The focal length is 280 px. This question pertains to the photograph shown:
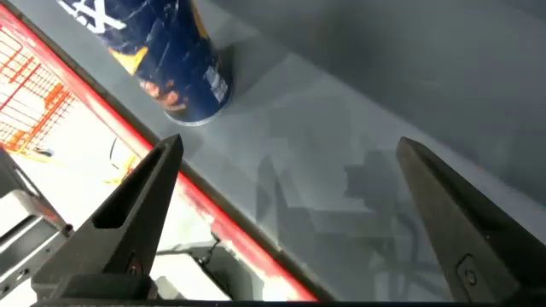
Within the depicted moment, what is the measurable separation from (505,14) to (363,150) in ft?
0.629

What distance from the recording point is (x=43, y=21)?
12.44 inches

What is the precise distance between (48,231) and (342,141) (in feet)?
1.326

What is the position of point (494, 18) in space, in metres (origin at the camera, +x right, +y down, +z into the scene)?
(0.207, -0.125, 0.257)

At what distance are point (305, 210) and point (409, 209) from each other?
0.078m

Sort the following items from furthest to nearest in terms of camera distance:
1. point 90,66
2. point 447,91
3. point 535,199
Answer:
point 90,66
point 447,91
point 535,199

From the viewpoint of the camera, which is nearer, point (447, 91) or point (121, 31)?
point (121, 31)

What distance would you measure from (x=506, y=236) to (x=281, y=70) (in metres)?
0.222

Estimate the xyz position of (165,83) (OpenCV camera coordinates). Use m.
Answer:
(-0.071, -0.046, 0.184)

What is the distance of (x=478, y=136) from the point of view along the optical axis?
0.222 metres

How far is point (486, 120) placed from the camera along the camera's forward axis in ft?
0.740

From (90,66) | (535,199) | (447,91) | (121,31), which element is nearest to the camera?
(121,31)

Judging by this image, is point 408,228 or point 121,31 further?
point 408,228

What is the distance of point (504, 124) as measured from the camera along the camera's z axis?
0.222 meters

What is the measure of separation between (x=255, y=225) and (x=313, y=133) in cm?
9.0

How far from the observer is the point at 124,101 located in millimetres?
269

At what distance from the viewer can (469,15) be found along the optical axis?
0.858ft

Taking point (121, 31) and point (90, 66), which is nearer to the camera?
point (121, 31)

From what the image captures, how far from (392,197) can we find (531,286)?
153 millimetres

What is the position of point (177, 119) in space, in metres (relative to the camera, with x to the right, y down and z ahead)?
(-0.084, -0.030, 0.248)

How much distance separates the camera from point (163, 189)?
101 millimetres

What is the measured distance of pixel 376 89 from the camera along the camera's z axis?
0.246 meters

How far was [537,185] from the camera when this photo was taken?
0.204 meters
